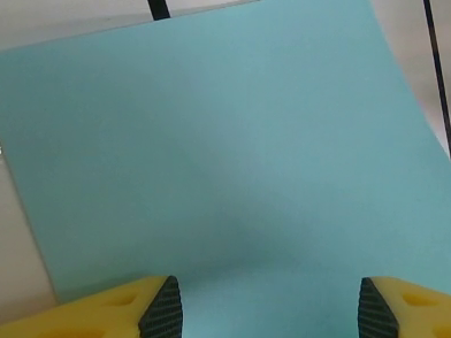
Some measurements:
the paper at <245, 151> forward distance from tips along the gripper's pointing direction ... 26 mm
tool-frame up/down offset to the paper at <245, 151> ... up: 20 mm
